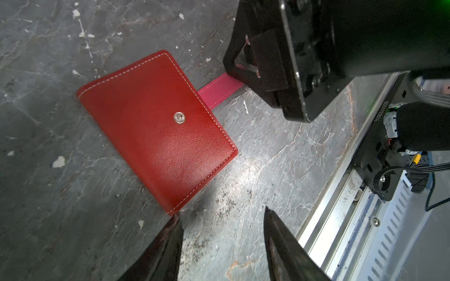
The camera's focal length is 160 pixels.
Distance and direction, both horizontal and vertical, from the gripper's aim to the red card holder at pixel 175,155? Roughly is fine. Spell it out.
Four centimetres to the left; two centimetres up.
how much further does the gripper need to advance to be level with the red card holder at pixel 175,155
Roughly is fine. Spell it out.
Four centimetres.
